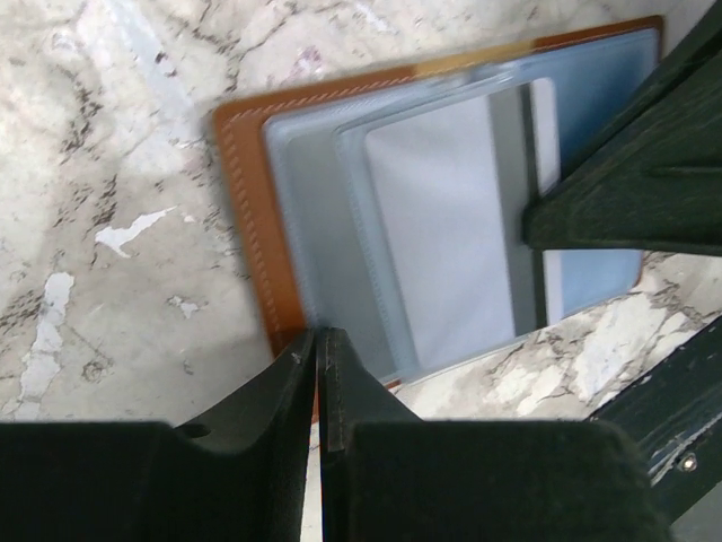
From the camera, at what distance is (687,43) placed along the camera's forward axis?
0.436 feet

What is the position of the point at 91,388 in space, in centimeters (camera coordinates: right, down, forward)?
(-7.5, 3.3, 13.2)

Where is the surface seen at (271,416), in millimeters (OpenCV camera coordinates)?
(-15, 24, 80)

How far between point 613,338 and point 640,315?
1.8 centimetres

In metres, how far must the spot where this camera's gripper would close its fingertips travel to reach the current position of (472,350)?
0.06

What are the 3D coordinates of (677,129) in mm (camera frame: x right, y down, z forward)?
(80, -36, 126)

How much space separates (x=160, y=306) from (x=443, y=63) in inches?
4.22

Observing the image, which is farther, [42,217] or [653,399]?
[653,399]

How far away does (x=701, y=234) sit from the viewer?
13.8 cm

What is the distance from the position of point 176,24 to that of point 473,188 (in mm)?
91

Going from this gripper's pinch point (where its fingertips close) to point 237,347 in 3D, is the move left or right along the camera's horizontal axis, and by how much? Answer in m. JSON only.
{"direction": "left", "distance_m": 0.025}

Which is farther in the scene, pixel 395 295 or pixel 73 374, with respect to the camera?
pixel 395 295

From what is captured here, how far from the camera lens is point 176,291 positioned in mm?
135

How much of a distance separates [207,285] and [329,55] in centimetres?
7.2

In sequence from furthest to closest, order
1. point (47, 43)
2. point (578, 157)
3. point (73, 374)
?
point (578, 157)
point (73, 374)
point (47, 43)

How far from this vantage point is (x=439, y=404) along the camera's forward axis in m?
0.19

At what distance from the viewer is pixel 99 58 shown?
0.365 ft

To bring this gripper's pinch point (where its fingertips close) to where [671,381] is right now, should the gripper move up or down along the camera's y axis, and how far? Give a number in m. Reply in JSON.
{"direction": "down", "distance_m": 0.037}

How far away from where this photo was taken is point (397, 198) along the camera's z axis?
0.14 metres

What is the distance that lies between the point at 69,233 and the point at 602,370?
22.2 cm

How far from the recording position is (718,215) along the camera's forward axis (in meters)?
0.14

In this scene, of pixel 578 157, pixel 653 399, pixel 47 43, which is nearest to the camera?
pixel 47 43

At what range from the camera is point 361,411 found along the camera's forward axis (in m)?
0.08

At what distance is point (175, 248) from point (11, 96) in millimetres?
50

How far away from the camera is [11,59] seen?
0.10 meters

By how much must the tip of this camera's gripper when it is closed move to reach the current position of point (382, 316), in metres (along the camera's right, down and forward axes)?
(0.020, -0.006, 0.008)
